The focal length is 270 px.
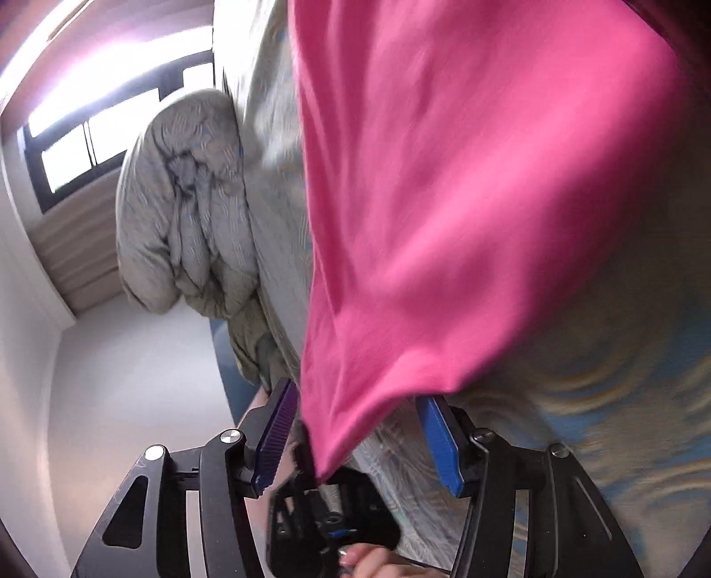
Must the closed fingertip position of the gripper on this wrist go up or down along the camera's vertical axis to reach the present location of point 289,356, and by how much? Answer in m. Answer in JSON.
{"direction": "down", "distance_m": 0.062}

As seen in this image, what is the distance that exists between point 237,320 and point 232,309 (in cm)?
5.0

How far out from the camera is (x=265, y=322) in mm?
806

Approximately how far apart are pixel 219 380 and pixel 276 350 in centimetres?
71.9

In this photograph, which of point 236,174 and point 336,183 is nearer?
point 336,183

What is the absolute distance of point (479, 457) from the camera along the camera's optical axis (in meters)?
0.07

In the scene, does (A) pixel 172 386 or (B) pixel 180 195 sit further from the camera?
(A) pixel 172 386

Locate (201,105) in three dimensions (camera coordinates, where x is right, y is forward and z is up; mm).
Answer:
(-277, 325, 368)

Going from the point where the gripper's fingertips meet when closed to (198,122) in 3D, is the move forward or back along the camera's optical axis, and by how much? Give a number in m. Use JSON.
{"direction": "forward", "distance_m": 0.208}

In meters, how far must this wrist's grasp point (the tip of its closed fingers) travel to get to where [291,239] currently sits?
0.19

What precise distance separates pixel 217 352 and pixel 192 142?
1129 millimetres

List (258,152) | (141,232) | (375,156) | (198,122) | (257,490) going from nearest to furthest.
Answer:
1. (257,490)
2. (375,156)
3. (258,152)
4. (198,122)
5. (141,232)

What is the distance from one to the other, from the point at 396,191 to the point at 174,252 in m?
0.67

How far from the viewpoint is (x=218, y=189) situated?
18.87 inches

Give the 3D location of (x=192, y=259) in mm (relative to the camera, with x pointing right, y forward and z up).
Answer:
(-427, 609, 135)

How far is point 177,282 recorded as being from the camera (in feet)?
2.11

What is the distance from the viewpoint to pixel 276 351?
736 mm

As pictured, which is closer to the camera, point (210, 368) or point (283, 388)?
point (283, 388)

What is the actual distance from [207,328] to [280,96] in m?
1.57

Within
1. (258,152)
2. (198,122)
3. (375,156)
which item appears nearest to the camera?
(375,156)

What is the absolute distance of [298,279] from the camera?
309 millimetres

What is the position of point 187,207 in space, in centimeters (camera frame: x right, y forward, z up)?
(-37.8, 49.4, 23.1)

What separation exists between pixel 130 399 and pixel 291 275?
156.4cm

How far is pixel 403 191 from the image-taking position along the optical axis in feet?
0.31

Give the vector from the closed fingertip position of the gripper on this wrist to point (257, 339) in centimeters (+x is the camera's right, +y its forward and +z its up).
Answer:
(-31.5, 69.2, -4.9)

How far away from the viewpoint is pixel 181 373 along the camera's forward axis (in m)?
1.27

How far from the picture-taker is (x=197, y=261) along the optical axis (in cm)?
62.4
